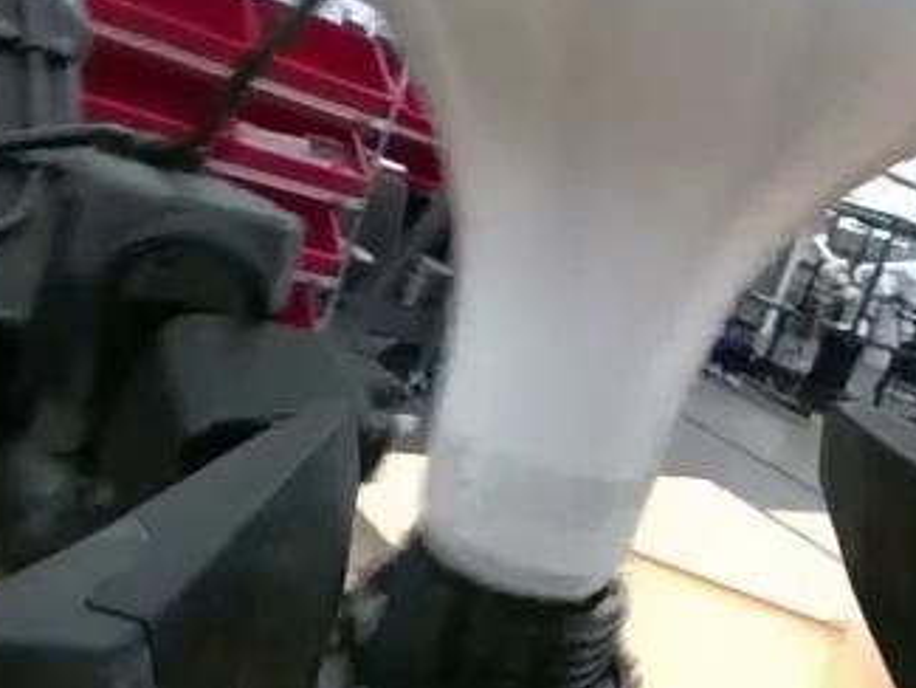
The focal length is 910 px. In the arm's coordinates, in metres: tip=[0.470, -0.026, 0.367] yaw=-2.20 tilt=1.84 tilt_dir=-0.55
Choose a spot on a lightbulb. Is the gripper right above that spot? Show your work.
Lightbulb: at (669, 128)
Where the gripper would land: (592, 426)
Gap right in the picture ≈ 0.000 m
Gap up in the picture ≈ 0.002 m
Picture right, in the arm's axes = (cos(yaw), sin(yaw)) = (cos(-2.20), sin(-2.20)) = (-0.589, -0.808)
Picture up, in the arm's axes = (-sin(yaw), cos(yaw)) = (0.808, -0.589)
Move = gap right × picture right + gap up × picture up = 0.000 × (-0.589, -0.808) + 0.002 × (0.808, -0.589) = (0.002, -0.001) m
Goal = tip + move = (0.470, -0.026) + (0.002, -0.001) = (0.472, -0.027) m
Distance to move = √(0.002² + (-0.001)²) = 0.002 m
Lined up (within 0.02 m)? 0.002 < 0.02, so yes
